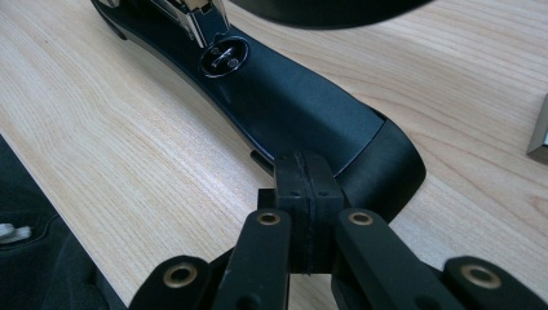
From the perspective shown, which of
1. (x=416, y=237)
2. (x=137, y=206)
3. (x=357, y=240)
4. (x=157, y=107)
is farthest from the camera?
(x=157, y=107)

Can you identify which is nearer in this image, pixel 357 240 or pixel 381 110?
pixel 357 240

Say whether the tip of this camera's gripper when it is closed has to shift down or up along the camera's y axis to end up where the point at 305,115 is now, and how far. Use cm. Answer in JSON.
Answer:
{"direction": "up", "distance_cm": 2.4}

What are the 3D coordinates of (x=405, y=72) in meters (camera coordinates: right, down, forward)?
(0.067, -0.042, 0.143)

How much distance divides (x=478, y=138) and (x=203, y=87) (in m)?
0.13

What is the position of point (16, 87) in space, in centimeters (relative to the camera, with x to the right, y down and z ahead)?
(-16.9, -4.4, 18.3)

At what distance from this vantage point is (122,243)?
126 mm

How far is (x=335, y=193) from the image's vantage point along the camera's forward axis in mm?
76

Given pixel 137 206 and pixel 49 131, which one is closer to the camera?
pixel 137 206

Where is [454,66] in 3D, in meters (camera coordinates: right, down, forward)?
(0.091, -0.044, 0.140)

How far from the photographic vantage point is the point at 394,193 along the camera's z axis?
0.363 feet

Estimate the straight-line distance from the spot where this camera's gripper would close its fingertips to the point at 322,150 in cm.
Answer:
1.4

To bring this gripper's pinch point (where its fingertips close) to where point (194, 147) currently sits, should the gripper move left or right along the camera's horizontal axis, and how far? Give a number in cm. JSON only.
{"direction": "left", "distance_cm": 4.9}

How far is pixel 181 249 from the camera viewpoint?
12.0 cm

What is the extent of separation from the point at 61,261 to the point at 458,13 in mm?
321

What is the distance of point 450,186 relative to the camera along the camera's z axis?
0.378ft

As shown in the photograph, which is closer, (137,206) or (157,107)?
(137,206)

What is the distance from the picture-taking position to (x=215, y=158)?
0.14 m

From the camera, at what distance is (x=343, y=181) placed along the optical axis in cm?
10.8

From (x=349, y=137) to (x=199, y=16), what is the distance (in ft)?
0.28

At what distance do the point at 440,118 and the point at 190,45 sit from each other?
13.1 centimetres

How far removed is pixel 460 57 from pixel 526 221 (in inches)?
3.27

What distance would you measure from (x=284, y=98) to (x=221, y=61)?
4.2cm

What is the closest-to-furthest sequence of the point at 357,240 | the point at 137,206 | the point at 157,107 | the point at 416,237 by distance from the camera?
the point at 357,240 → the point at 416,237 → the point at 137,206 → the point at 157,107

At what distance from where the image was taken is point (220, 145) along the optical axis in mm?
141

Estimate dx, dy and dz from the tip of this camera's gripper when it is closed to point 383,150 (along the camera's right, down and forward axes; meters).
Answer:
(0.035, -0.008, 0.000)

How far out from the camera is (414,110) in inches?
5.23
